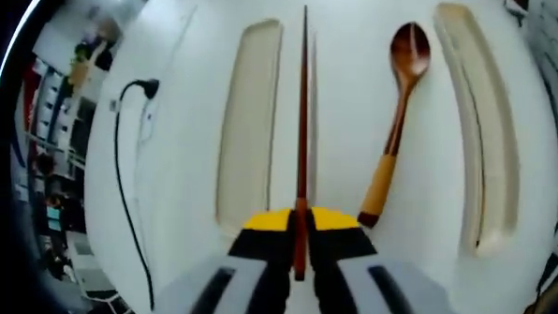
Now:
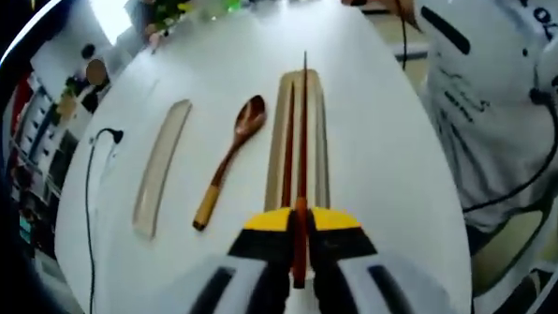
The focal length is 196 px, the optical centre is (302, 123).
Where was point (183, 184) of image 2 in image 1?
[316, 153]
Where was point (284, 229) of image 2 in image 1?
on the gripper
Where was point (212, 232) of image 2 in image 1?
[392, 222]
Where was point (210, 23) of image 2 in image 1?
out of view
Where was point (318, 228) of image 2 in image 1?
on the gripper
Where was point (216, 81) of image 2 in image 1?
out of view
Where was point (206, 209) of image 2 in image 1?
[382, 192]
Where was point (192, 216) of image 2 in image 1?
[350, 204]
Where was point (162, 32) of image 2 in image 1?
out of view
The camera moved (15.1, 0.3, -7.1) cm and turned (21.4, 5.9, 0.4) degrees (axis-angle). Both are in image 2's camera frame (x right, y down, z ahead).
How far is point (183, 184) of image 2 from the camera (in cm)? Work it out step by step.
Match in image 1: (316, 153)
Lens distortion: too large to triangulate
Depth ≈ 21.1 cm
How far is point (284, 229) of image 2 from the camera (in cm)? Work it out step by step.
Match in image 1: it moves with the camera, so can't triangulate
Depth ≈ 8.8 cm
